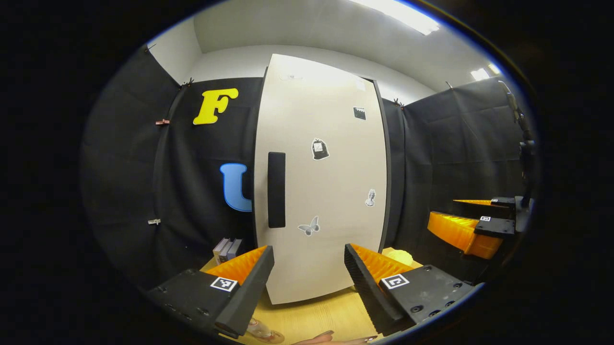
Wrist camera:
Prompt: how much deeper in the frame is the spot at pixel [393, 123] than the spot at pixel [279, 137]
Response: The spot at pixel [393, 123] is 65.7 cm farther back.

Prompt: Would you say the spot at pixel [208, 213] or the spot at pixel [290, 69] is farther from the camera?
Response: I'd go with the spot at pixel [208, 213].

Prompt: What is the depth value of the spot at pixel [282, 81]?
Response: Roughly 33.1 cm from the viewpoint.

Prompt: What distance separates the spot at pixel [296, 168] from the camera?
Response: I'd estimate 34.3 cm.

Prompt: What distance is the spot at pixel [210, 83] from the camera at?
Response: It's roughly 77.6 cm from the lens.

